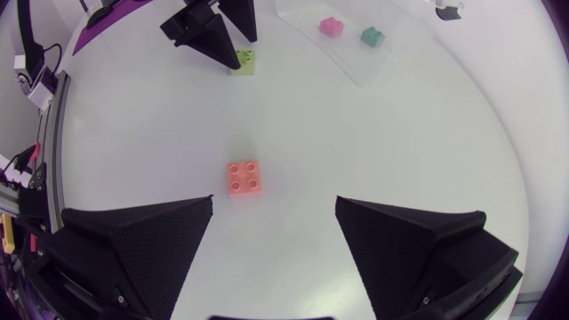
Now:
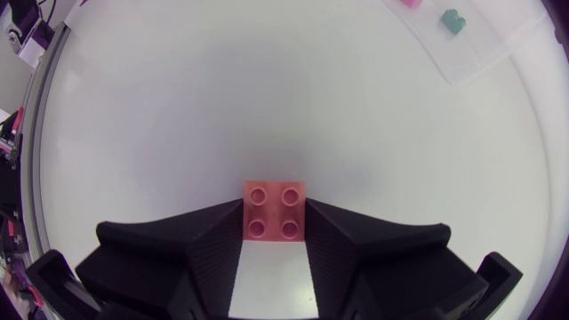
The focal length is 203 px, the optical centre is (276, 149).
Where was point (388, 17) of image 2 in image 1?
[312, 52]
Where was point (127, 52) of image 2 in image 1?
[138, 99]
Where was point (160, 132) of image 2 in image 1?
[175, 148]
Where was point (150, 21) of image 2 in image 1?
[151, 76]
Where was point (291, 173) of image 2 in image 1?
[254, 158]
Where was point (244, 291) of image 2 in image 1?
[236, 234]
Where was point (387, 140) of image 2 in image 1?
[310, 132]
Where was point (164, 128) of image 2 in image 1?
[177, 145]
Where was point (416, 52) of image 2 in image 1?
[333, 72]
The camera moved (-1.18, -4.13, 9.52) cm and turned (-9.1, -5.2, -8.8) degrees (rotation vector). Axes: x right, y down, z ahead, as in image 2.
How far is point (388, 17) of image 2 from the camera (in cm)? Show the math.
Same point in image 1: (312, 52)
Lens distortion: too large to triangulate
Depth ≈ 15.6 cm
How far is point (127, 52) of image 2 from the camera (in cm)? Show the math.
Same point in image 1: (138, 99)
Lens distortion: too large to triangulate
Depth ≈ 15.0 cm
